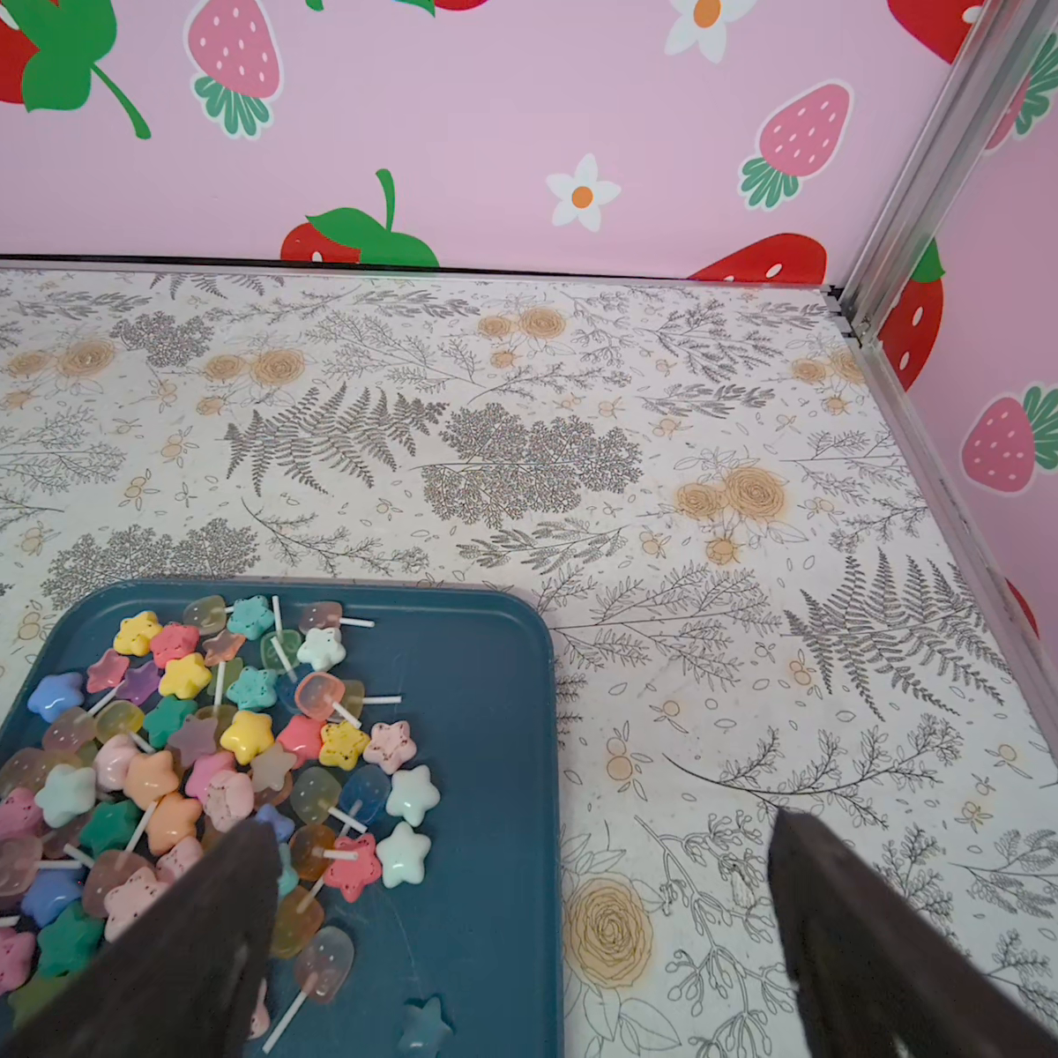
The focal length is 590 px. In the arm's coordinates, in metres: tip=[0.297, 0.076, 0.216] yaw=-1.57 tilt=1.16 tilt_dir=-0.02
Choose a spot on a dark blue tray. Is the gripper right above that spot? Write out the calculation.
Dark blue tray: at (458, 938)
Going straight down, the gripper lands at: (507, 973)
Gap right in the picture ≈ -0.021 m
Gap up in the picture ≈ 0.011 m
Picture right, in the arm's axes = (cos(yaw), sin(yaw)) = (cos(-1.57), sin(-1.57)) = (0.001, -1.000)
Picture up, in the arm's axes = (-sin(yaw), cos(yaw)) = (1.000, 0.001)
Move = gap right × picture right + gap up × picture up = -0.021 × (0.001, -1.000) + 0.011 × (1.000, 0.001) = (0.011, 0.021) m
Goal = tip + move = (0.297, 0.076) + (0.011, 0.021) = (0.308, 0.097) m
Distance to move = √(0.011² + 0.021²) = 0.024 m
Lined up (within 0.02 m)? 0.024 ≥ 0.02, so no
